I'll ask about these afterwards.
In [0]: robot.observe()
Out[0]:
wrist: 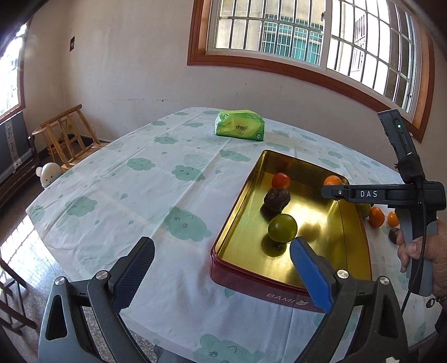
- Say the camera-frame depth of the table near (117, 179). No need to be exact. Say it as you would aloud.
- Twenty-seven centimetres
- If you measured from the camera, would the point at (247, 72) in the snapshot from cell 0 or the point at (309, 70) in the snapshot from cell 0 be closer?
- The point at (309, 70) in the snapshot from cell 0
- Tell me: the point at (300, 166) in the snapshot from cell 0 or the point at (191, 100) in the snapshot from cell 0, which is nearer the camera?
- The point at (300, 166) in the snapshot from cell 0
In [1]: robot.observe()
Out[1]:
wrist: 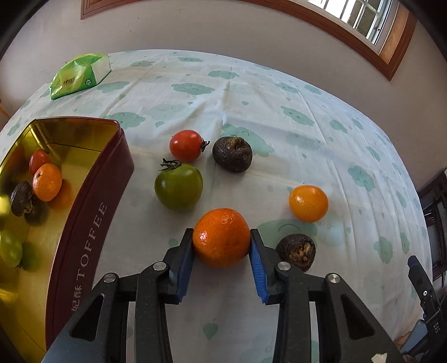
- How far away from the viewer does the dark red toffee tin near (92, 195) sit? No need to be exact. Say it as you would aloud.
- Nine centimetres
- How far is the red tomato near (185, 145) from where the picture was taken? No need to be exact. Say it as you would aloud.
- Fifteen centimetres
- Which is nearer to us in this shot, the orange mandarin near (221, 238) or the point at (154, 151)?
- The orange mandarin near (221, 238)
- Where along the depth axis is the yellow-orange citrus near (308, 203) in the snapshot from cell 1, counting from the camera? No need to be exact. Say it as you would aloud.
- Thirteen centimetres
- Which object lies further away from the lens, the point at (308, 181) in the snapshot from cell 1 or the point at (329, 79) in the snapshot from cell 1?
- The point at (329, 79) in the snapshot from cell 1
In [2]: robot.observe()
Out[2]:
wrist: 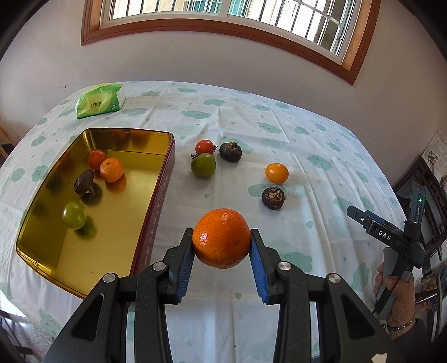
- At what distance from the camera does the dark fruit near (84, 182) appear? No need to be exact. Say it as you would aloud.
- Eighteen centimetres
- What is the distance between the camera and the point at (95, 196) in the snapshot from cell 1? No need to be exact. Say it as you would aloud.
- Nine centimetres
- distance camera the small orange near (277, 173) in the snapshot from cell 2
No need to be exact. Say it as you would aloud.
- Twenty-six centimetres
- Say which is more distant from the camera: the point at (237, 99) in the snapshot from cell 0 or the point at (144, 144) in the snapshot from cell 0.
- The point at (237, 99) in the snapshot from cell 0
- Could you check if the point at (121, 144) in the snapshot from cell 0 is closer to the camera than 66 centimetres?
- Yes
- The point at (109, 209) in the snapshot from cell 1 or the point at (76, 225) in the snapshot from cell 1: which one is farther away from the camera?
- The point at (109, 209) in the snapshot from cell 1
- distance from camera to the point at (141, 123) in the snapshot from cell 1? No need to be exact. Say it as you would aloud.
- Eighteen centimetres
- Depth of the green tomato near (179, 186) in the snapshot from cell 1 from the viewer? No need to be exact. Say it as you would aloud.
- Twelve centimetres
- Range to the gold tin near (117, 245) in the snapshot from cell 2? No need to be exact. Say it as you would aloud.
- Seventeen centimetres
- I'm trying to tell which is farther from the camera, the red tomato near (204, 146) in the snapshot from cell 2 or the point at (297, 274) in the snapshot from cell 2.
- The red tomato near (204, 146) in the snapshot from cell 2
